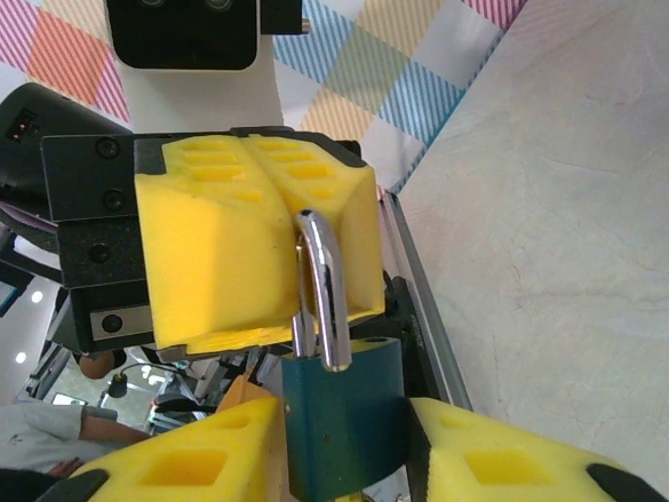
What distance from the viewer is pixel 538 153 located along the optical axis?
0.375m

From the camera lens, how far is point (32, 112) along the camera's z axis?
18.7cm

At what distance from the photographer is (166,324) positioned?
0.281 ft

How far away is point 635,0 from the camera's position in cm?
34.2

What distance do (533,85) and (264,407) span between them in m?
0.441

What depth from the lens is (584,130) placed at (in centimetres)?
33.2

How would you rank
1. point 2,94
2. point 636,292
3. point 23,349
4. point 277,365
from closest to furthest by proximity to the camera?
point 636,292, point 2,94, point 277,365, point 23,349

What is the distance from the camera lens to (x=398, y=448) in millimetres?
82

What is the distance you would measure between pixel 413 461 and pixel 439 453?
0.015m

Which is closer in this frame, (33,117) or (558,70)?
(33,117)

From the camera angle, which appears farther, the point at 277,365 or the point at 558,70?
the point at 277,365

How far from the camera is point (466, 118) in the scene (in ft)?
1.755

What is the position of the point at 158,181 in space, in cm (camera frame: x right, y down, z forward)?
(-3.2, -1.3, 8.3)

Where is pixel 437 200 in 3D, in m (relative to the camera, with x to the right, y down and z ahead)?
(0.118, -0.057, 0.513)

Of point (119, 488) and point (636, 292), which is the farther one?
point (636, 292)

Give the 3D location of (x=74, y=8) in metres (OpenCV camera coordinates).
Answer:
(-0.321, -0.300, 0.551)

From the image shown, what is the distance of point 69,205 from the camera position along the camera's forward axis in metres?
0.126

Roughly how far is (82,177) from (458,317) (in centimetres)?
32.0

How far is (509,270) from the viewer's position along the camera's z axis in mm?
346

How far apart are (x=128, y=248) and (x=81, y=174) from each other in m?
0.024

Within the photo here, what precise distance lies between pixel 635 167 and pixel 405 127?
39.6 centimetres

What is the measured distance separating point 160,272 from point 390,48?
1.911 feet

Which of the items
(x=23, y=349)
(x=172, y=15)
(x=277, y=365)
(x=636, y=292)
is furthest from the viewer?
(x=23, y=349)
